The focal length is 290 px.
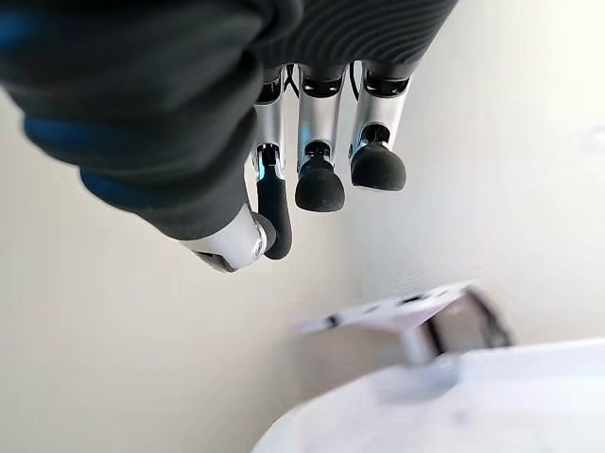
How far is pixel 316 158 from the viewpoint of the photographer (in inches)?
4.58

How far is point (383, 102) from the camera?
0.304 ft

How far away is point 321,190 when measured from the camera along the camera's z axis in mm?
112

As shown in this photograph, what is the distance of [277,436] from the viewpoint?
366 millimetres

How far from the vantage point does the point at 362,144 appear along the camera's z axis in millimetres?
107

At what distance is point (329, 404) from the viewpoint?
0.420m
